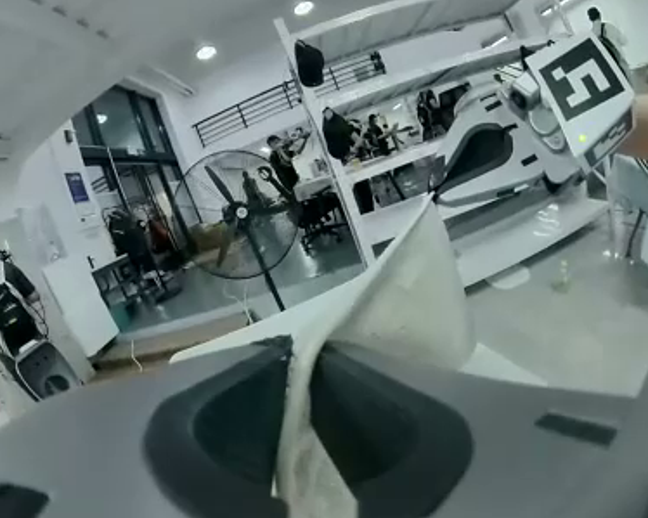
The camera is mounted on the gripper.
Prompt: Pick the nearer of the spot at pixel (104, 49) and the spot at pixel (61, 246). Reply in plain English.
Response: It looks like the spot at pixel (104, 49) is nearer.

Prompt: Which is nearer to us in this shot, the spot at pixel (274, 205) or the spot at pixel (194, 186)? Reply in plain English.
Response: The closer one is the spot at pixel (194, 186).

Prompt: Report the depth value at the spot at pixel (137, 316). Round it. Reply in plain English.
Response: The camera is 9 feet from the spot at pixel (137, 316).

